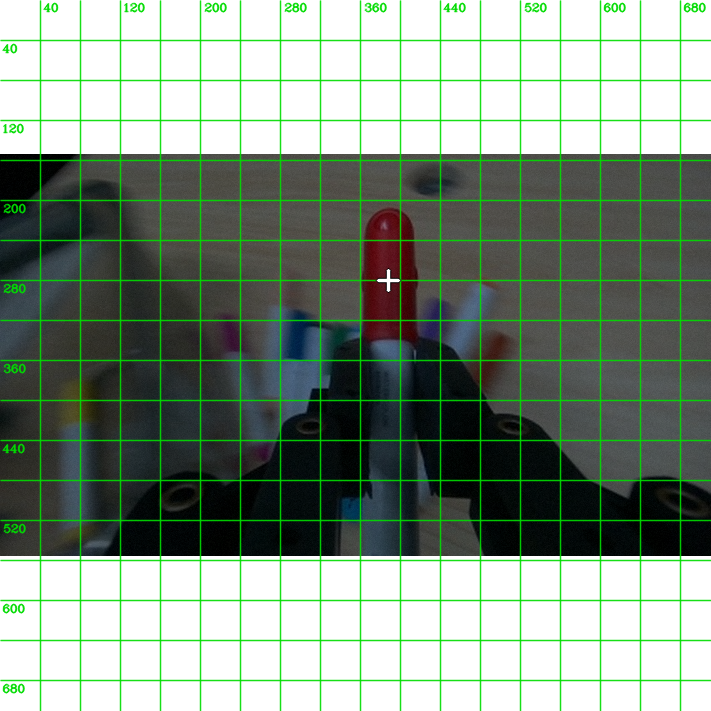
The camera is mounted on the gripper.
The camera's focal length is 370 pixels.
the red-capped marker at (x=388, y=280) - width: 18mm.
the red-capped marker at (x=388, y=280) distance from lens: 113mm.
